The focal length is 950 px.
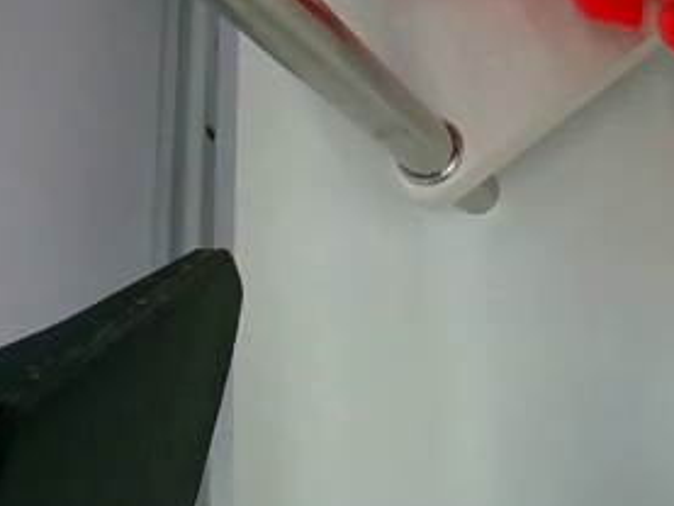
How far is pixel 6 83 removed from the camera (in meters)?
0.501

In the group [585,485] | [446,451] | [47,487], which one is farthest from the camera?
[446,451]

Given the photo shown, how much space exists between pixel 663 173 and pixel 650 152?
0.012 metres

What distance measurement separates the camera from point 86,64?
55.5 cm

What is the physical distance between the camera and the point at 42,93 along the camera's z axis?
0.523 meters

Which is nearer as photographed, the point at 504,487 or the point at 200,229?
the point at 504,487

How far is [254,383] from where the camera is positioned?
496 millimetres

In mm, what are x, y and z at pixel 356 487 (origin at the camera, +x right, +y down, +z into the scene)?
(11, 108, 461)

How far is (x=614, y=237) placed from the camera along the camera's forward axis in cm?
43.2

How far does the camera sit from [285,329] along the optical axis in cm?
49.5

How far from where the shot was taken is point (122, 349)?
114 mm

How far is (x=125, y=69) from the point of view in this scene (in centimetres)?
58.5

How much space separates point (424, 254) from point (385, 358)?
54 mm

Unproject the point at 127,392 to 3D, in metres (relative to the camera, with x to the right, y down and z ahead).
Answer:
(-0.023, 0.016, 0.116)

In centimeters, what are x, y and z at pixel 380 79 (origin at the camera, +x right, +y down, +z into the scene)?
(1.5, -6.1, 33.3)

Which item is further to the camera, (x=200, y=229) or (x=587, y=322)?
(x=200, y=229)

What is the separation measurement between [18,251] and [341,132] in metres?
0.168

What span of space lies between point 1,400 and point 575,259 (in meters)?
0.371

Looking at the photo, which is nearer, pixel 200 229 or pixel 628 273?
pixel 628 273

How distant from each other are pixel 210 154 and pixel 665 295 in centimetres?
27.6

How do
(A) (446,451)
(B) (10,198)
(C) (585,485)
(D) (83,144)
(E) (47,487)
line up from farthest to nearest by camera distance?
(D) (83,144), (B) (10,198), (A) (446,451), (C) (585,485), (E) (47,487)

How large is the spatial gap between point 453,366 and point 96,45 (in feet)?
0.925

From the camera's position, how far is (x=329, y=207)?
49.9 centimetres
